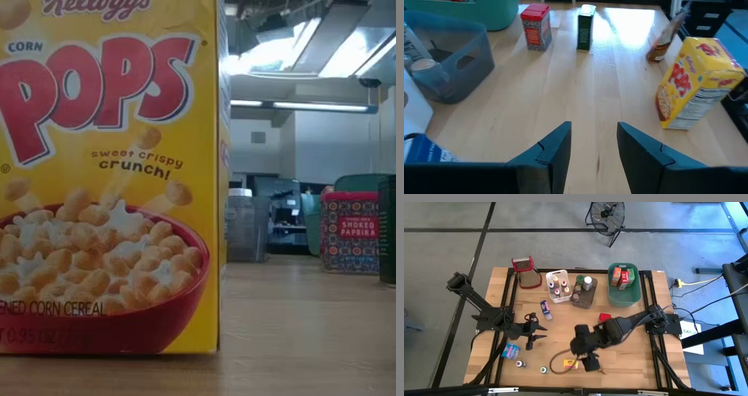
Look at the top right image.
**Set the gripper width for the yellow box @ (697, 80): how wide is it?
[A] 78 mm [B] 166 mm**
[A] 78 mm

**Need the yellow box @ (697, 80)'s length.
[A] 74 mm [B] 126 mm [C] 360 mm [D] 213 mm**
[B] 126 mm

**I want to know how far the yellow box @ (697, 80) is from the camera.
[A] 309 mm [B] 87 mm [C] 133 mm [D] 203 mm**
[D] 203 mm

